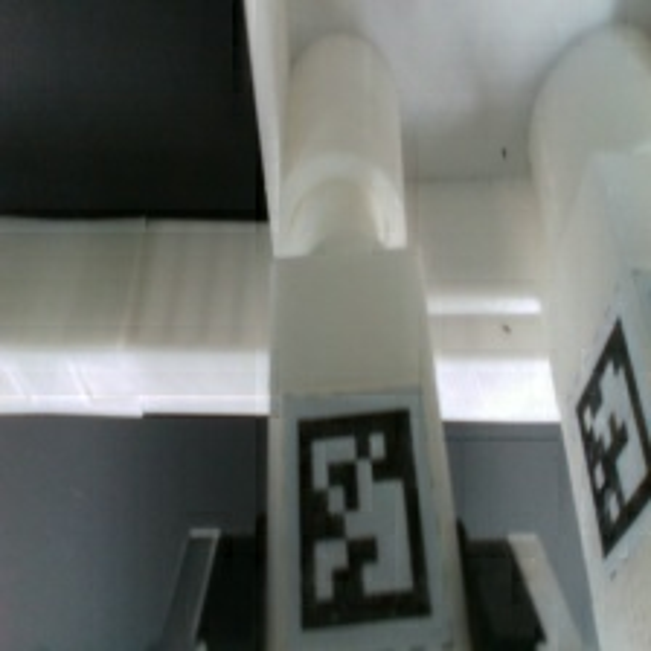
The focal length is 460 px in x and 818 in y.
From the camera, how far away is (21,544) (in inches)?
10.33

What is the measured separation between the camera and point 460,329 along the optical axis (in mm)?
132

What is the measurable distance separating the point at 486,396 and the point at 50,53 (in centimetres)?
13.4

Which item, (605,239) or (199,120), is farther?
(199,120)

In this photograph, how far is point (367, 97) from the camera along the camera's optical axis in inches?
4.44

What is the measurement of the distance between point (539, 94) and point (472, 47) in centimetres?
2.2

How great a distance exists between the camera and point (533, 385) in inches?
5.36

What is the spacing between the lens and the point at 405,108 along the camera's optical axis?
0.128 meters

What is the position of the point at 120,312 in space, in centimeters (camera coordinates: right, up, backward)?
(-6.1, 0.1, -13.5)

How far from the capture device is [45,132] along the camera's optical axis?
134 mm

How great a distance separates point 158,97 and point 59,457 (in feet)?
0.469

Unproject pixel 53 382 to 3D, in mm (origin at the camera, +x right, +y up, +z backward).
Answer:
(-83, -10, -138)

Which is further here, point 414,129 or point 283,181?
point 414,129

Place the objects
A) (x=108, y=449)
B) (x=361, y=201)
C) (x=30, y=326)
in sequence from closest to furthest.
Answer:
(x=361, y=201) → (x=30, y=326) → (x=108, y=449)

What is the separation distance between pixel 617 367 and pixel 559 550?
0.633 feet

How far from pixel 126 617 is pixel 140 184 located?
22.5 cm

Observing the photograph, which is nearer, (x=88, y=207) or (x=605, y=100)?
(x=605, y=100)

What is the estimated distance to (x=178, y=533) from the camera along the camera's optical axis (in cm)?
25.5

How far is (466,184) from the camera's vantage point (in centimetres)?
14.0

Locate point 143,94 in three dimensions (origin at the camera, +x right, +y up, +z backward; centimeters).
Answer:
(-5.2, 3.5, -12.8)

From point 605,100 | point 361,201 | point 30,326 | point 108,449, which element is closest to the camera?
point 361,201

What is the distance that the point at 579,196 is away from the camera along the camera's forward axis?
0.352ft

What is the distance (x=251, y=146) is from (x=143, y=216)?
0.040 m
